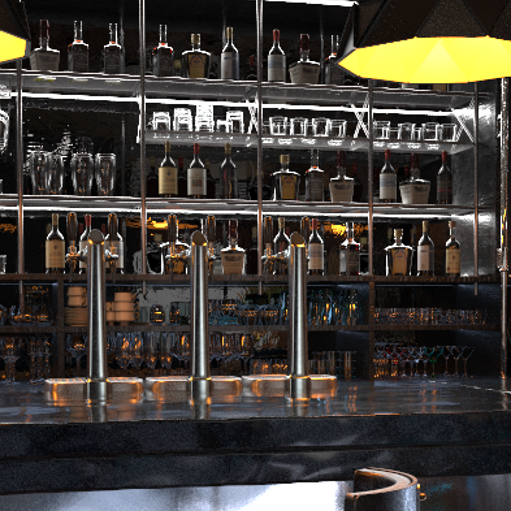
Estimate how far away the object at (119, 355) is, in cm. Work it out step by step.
Opposite edges: (118, 331), (120, 372)
Physical size ≈ 19.9 cm
Apparent size = sqrt((120 - 118)^2 + (372 - 331)^2) = 41 px
Focal length ≈ 1150 px
Distance from the camera = focal length * physical size / apparent size = 1150 * 19.9 / 41 = 558.2 cm
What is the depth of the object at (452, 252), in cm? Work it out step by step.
Opposite edges: (452, 221), (452, 277)
Physical size ≈ 29.0 cm
Apparent size = 277 - 221 = 56 px
Distance from the camera = focal length * physical size / apparent size = 1150 * 29.0 / 56 = 595.5 cm
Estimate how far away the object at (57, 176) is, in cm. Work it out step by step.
Opposite edges: (56, 151), (58, 194)
Physical size ≈ 20.9 cm
Apparent size = sqrt((58 - 56)^2 + (194 - 151)^2) = 43 px
Distance from the camera = focal length * physical size / apparent size = 1150 * 20.9 / 43 = 559.0 cm
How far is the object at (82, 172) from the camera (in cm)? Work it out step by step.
Opposite edges: (82, 152), (82, 196)
Physical size ≈ 20.6 cm
Apparent size = 196 - 152 = 44 px
Distance from the camera = focal length * physical size / apparent size = 1150 * 20.6 / 44 = 538.4 cm
